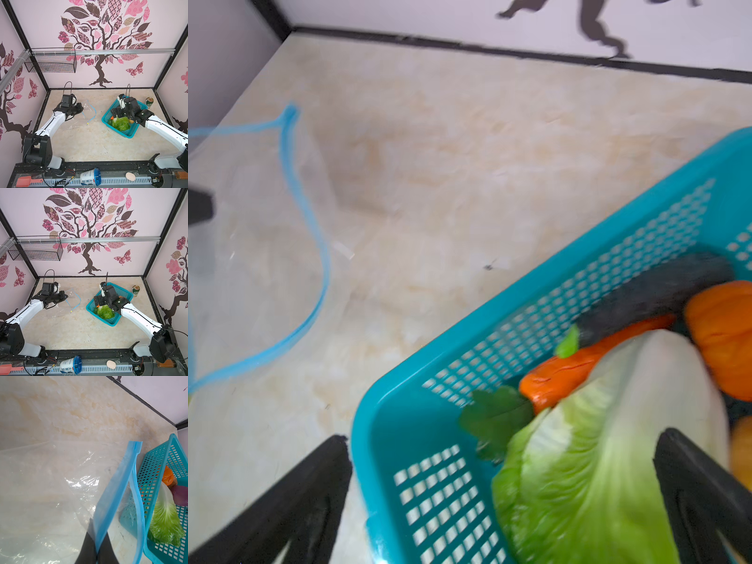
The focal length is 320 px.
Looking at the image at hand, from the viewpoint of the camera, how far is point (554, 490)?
0.649ft

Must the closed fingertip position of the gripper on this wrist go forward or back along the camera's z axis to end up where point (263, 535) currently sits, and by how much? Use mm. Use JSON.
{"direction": "back", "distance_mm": 27}

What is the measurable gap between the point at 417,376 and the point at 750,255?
28.6 cm

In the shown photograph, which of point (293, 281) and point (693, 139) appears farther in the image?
point (293, 281)

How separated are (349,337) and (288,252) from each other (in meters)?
0.147

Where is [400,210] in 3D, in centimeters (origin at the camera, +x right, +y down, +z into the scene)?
(-8.3, -8.3, 39.5)

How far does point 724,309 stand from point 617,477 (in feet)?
0.419

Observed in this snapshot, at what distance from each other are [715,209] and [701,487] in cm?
24.7

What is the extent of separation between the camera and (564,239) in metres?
0.323

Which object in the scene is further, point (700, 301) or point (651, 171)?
point (651, 171)

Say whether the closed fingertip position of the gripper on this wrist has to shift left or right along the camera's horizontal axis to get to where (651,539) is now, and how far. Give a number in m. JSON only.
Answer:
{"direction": "right", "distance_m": 0.082}

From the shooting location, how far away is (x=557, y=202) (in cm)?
34.0

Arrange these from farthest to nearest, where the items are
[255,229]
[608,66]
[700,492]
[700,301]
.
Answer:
1. [255,229]
2. [608,66]
3. [700,301]
4. [700,492]

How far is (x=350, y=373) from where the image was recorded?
1.120 ft

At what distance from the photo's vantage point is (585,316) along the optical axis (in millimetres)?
246

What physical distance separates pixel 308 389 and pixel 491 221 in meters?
0.252

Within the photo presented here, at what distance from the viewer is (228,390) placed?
374mm

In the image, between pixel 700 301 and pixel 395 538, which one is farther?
pixel 700 301

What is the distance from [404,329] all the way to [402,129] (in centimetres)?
26.6

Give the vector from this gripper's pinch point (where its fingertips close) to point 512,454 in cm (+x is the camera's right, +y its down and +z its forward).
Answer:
(2.2, 6.7, 13.0)

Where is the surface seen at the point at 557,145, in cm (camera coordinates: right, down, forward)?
(10.5, -15.4, 36.4)

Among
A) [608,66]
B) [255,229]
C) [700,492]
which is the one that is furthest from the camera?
[255,229]

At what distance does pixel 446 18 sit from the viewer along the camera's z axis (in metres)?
0.481

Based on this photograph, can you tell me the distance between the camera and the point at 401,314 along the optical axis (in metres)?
0.348

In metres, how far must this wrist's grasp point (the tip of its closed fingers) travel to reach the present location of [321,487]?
0.047

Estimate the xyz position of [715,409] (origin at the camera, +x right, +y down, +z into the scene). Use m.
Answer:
(0.154, 0.075, 0.187)

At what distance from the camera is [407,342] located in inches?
13.18
